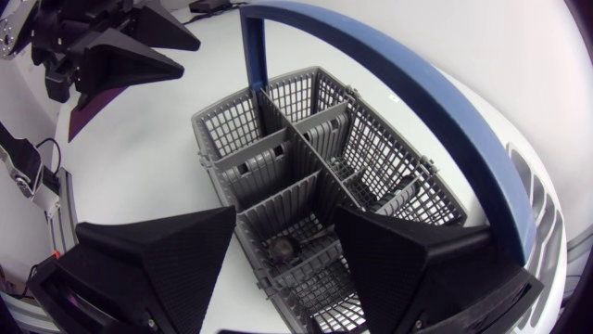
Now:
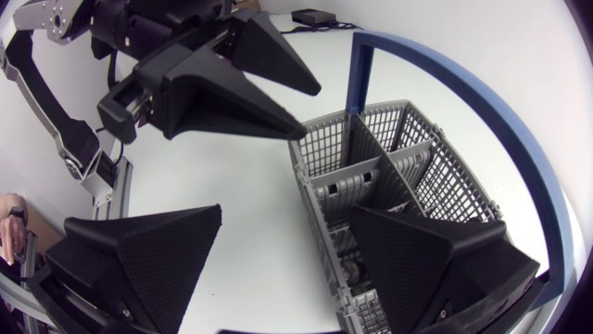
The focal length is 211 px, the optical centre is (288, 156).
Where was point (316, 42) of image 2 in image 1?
[213, 26]
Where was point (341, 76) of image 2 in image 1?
[233, 47]
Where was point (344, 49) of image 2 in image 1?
[237, 26]
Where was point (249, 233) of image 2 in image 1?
[172, 186]
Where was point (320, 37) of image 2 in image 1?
[215, 21]
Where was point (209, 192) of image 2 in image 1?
[135, 167]
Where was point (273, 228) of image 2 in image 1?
[189, 176]
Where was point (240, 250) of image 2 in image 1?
[167, 202]
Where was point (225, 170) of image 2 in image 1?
[144, 146]
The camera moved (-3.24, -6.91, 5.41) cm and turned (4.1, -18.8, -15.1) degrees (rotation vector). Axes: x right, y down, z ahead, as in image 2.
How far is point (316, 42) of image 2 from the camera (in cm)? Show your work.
In image 1: (213, 26)
Lens distortion: too large to triangulate
Depth by eye ~ 68.0 cm
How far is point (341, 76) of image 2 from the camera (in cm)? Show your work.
In image 1: (233, 47)
Lens distortion: too large to triangulate
Depth by eye ~ 48.9 cm
